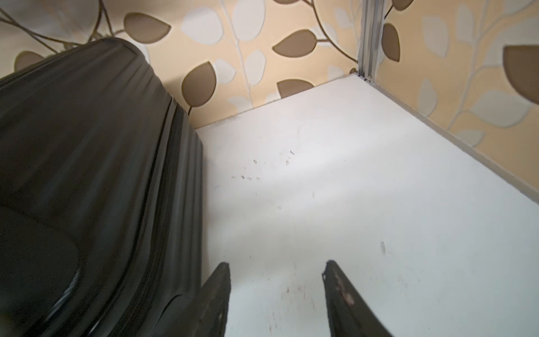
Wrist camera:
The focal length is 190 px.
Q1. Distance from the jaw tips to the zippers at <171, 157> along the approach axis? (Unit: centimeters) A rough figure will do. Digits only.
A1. 17

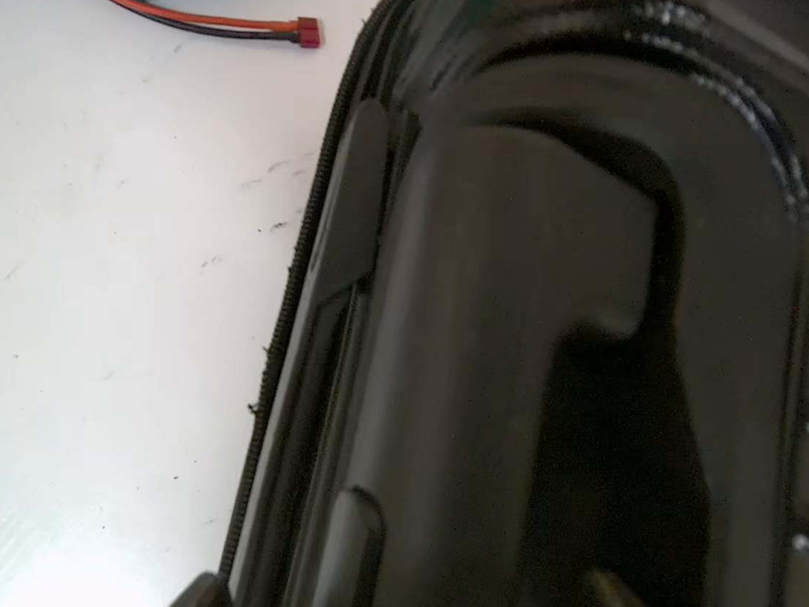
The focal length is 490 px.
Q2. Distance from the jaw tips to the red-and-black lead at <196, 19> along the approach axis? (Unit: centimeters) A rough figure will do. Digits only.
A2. 22

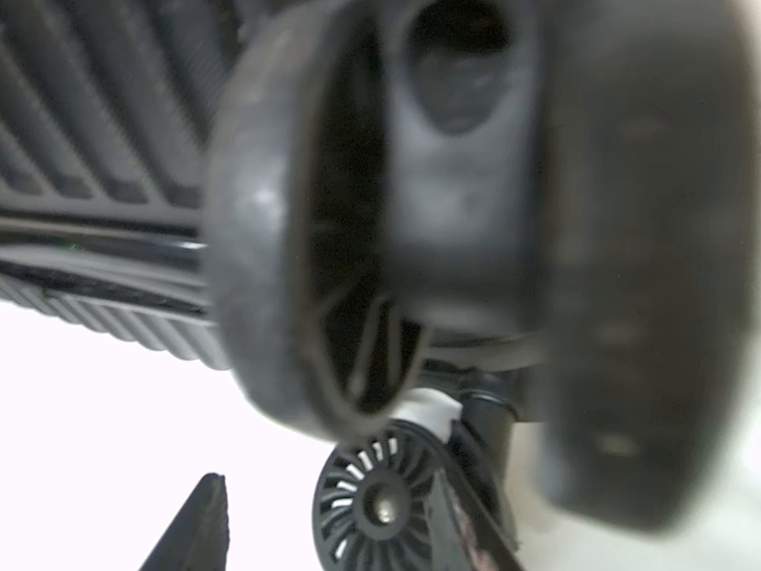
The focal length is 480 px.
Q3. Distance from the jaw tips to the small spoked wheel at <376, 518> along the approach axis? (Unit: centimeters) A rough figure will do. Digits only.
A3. 4

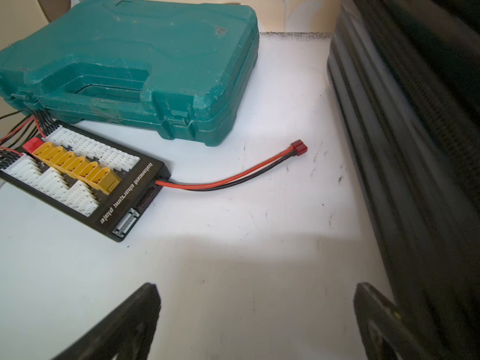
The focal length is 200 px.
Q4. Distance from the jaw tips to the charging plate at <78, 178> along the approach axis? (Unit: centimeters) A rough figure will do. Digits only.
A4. 9

